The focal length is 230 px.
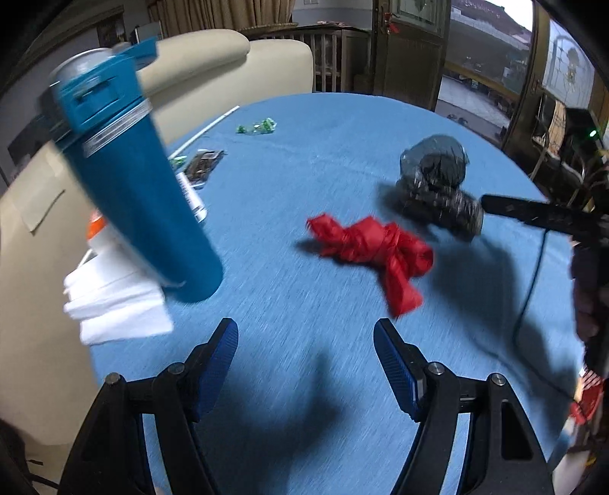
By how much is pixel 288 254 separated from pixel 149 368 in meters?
0.195

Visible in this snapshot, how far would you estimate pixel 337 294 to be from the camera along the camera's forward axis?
0.741 feet

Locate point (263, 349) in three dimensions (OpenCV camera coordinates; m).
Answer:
(-0.036, 0.079, 0.197)

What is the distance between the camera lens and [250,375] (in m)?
0.184

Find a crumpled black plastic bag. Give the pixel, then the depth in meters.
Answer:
(438, 186), 0.220 meters

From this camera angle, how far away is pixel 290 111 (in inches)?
18.59

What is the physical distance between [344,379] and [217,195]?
284 mm

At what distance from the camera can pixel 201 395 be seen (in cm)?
6.7

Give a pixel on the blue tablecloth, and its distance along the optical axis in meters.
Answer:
(304, 160), 0.350 meters

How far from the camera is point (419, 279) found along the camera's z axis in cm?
23.0

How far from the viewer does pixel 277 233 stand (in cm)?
26.9

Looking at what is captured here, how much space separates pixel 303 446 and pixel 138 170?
0.749ft

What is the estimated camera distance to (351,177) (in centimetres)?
32.3

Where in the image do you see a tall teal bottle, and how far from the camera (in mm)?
(128, 170), 96 mm

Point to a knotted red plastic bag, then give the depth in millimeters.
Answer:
[374, 251], 212 millimeters

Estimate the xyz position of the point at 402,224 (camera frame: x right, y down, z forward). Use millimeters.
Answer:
(123, -47, 272)

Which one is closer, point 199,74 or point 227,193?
point 227,193

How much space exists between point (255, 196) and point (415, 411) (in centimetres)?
30.1

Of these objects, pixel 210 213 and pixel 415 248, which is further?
pixel 210 213

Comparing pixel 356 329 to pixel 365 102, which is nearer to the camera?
pixel 356 329

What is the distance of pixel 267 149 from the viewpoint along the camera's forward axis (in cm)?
37.3
